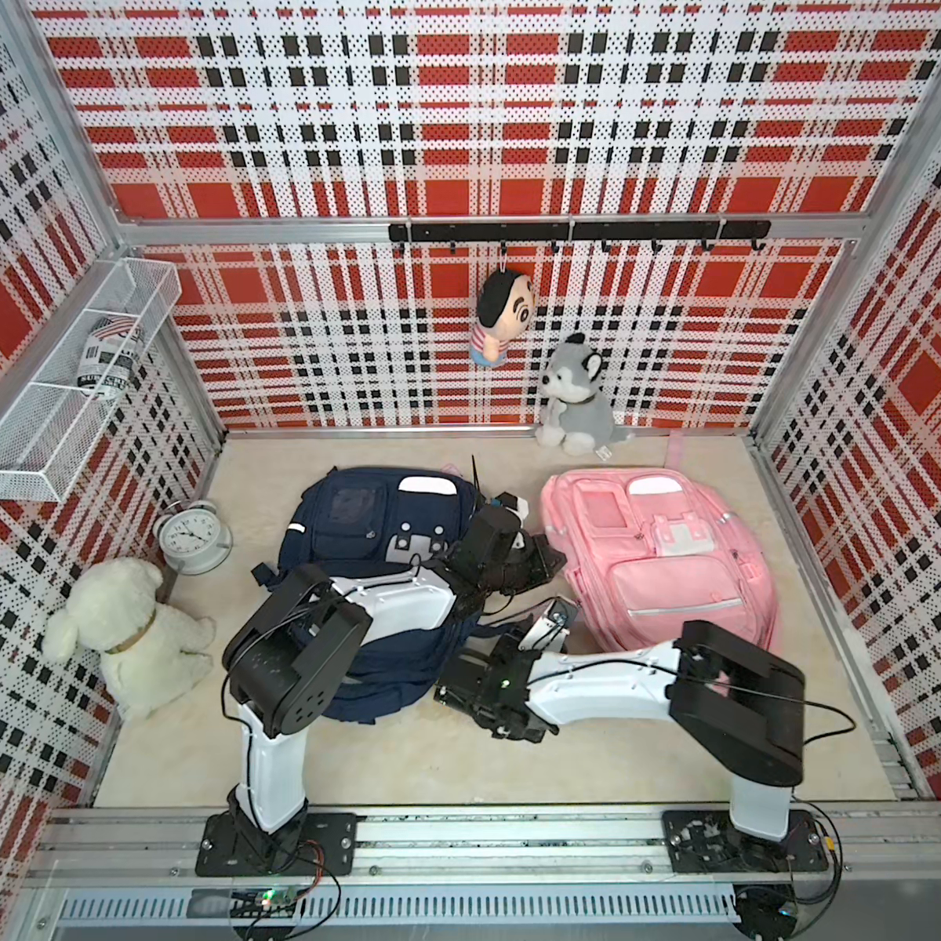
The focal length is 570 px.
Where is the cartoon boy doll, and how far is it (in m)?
(505, 299), 0.921 m
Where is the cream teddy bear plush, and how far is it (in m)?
(150, 655), 0.814 m
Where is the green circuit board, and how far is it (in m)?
(277, 899), 0.705 m
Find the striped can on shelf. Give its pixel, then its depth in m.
(112, 350), 0.763 m
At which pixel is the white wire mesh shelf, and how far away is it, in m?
(35, 452), 0.694 m
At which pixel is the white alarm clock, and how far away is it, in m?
(196, 540), 1.012 m
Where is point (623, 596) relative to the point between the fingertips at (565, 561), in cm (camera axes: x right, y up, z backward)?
8.7, -5.2, 1.7
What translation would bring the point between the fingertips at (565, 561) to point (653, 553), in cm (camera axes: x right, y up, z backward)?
15.9, 0.5, -6.5
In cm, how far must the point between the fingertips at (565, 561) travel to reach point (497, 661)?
20.0
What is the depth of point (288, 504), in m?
1.131
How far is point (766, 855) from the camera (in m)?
0.641
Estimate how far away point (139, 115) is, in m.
0.804
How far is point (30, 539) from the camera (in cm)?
75.0
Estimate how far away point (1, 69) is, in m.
0.712
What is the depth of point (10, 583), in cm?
71.4
